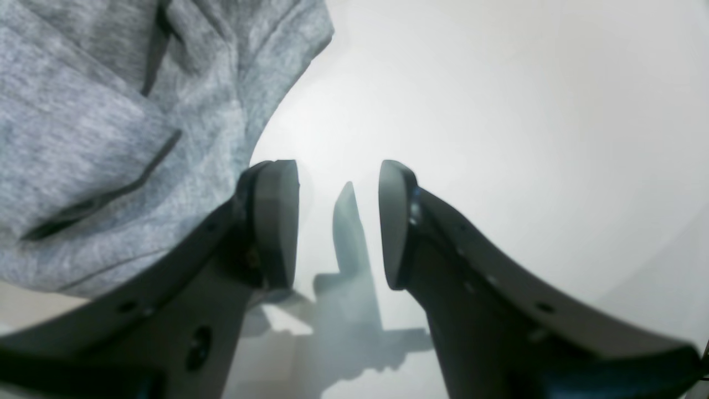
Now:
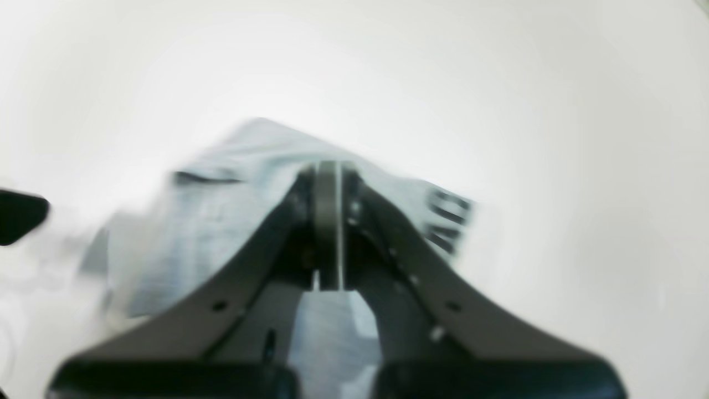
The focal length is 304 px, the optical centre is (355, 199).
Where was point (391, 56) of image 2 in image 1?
out of view
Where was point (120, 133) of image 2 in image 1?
out of view
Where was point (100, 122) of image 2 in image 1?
out of view
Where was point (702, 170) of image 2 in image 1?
out of view
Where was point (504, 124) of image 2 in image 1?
out of view
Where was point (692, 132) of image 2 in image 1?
out of view
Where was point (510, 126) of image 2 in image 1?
out of view
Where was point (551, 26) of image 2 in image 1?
out of view
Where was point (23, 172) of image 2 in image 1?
out of view
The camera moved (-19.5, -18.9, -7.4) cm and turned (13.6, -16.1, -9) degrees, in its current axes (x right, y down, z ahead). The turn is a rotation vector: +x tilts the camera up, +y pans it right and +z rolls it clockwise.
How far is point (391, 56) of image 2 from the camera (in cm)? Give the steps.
Match in image 1: out of view, so can't triangulate
Estimated depth ≈ 26.2 cm
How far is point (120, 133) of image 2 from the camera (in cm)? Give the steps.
Match in image 1: out of view, so can't triangulate
Estimated depth ≈ 25.1 cm
